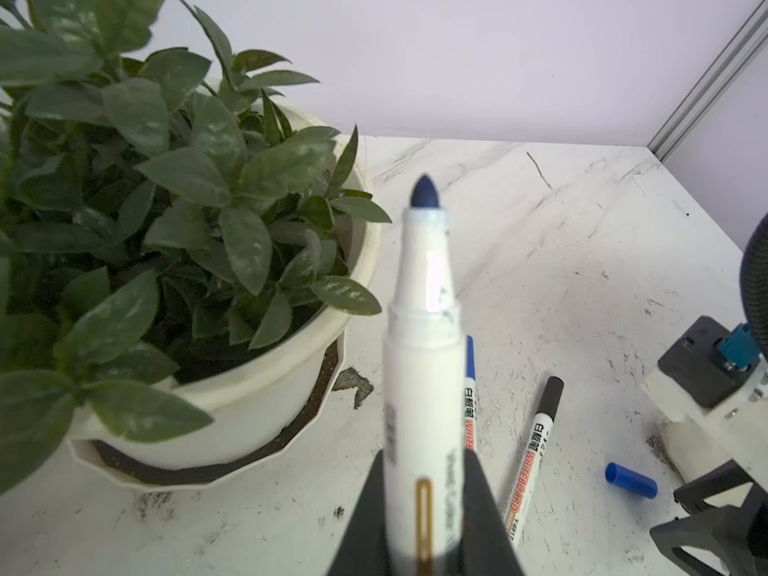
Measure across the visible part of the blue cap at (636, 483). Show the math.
Actual size ≈ 3.9 cm
Edges: (605, 470), (656, 492)
Size in the image = √((656 - 605)² + (492 - 470)²) = 56 px
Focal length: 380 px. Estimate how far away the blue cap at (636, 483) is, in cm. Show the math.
Depth = focal length · actual size / size in the image = 380 · 3.9 / 56 = 26.5 cm
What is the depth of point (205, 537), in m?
0.203
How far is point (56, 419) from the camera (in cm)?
8.6
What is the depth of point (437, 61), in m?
0.436
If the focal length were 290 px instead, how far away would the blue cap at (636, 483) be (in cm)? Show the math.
Depth = focal length · actual size / size in the image = 290 · 3.9 / 56 = 20.2 cm
